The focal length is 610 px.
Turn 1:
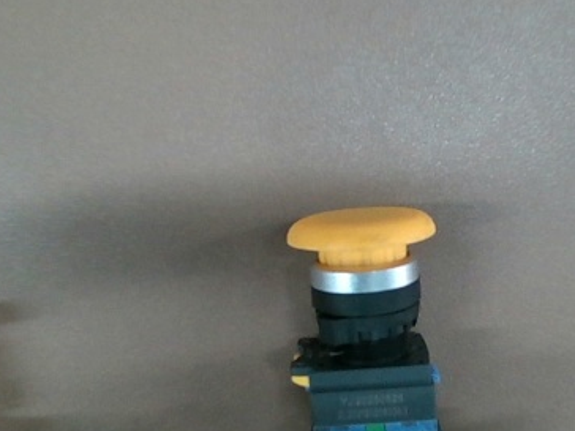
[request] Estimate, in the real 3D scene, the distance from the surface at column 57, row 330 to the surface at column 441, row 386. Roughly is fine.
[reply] roughly 5 inches
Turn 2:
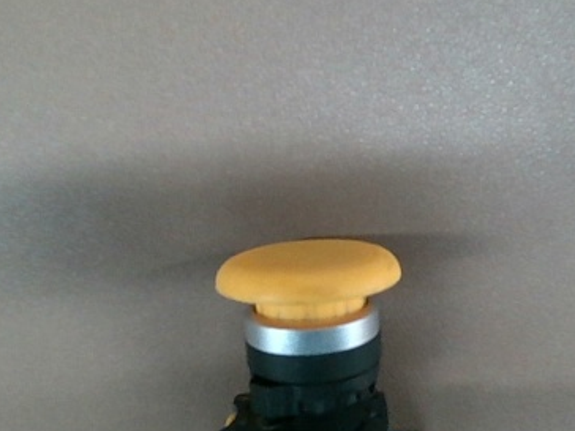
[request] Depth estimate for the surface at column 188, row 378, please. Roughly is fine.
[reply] roughly 6 inches
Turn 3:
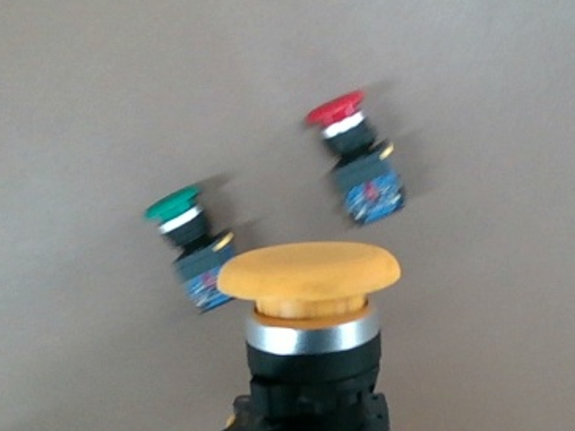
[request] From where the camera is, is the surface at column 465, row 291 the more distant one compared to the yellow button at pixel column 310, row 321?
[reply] yes
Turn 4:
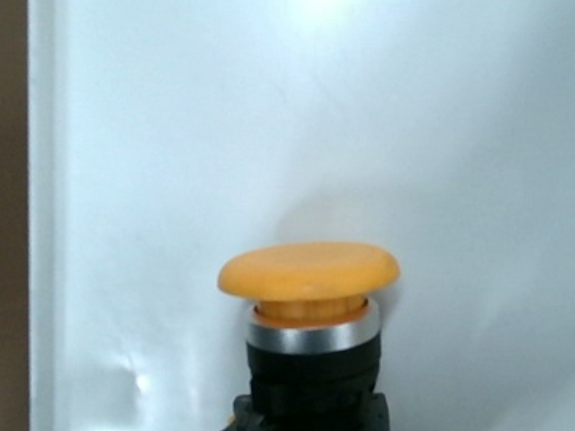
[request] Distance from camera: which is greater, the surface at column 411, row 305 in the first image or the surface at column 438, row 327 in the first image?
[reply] the surface at column 438, row 327 in the first image
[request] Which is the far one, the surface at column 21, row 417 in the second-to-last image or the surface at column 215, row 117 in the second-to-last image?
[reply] the surface at column 21, row 417 in the second-to-last image
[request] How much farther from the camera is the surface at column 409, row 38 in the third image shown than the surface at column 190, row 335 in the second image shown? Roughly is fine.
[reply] 9 inches
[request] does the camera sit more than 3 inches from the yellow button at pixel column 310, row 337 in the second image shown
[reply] yes
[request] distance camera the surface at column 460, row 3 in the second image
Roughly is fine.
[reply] roughly 6 inches
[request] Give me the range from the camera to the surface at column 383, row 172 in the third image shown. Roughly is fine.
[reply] roughly 15 inches
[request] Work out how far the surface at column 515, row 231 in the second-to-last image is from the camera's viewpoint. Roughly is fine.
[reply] roughly 16 inches
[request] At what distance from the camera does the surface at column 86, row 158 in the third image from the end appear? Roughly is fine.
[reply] roughly 6 inches
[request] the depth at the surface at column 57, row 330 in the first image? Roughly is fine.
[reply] roughly 8 inches
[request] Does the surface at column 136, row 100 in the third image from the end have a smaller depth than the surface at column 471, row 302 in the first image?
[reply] yes
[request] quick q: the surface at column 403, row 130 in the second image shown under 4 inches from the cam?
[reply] no
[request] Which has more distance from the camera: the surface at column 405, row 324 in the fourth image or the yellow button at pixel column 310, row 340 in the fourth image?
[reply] the surface at column 405, row 324 in the fourth image
